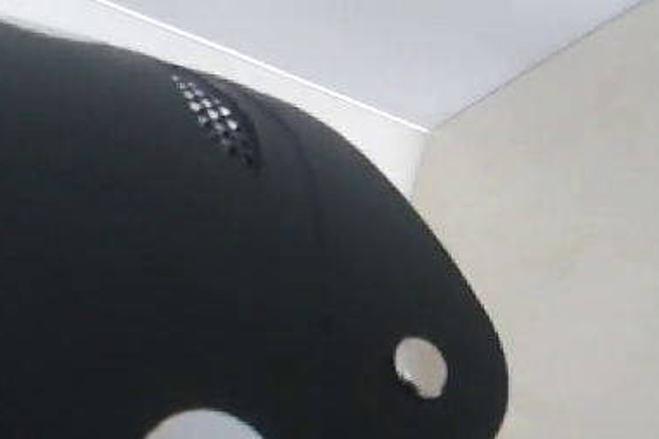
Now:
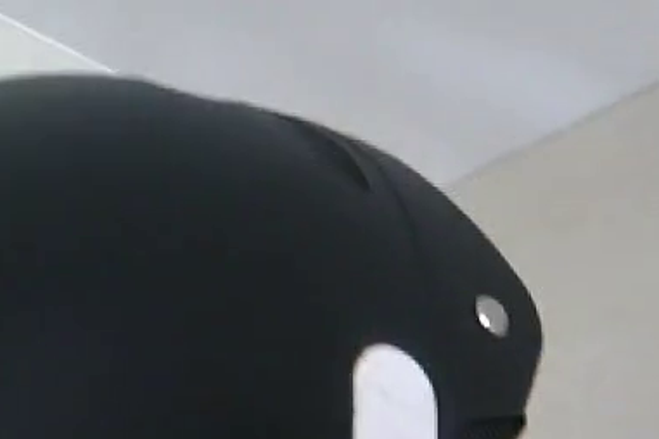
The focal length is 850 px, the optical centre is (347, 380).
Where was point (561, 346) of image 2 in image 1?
[623, 285]
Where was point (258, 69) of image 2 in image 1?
out of view
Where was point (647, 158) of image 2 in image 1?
out of view
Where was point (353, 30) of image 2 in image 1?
out of view
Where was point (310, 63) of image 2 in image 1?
out of view
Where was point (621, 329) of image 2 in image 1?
out of view
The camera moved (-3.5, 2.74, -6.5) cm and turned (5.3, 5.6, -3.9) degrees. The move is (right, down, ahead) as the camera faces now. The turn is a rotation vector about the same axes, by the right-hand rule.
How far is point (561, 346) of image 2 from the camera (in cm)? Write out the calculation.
In image 1: (623, 285)
Lens distortion: small
With the camera's turn undone = (623, 285) rotated by (-5.3, -5.6, 3.9) degrees = (536, 381)
Disparity in y = 381 − 346 = 35 px
Pixels from centre = 381 − 380 = 1 px
Depth = (focal length × move down − pixels from centre × move ahead) ÷ disparity = (850 × 2.74 − 1 × (-6.5)) ÷ 35 = (2329 − (-6.5)) ÷ 35 = 2335.5 ÷ 35 = 66.7 cm
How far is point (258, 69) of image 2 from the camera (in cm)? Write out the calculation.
In image 1: out of view, so can't triangulate
Depth by eye ≈ 82.0 cm
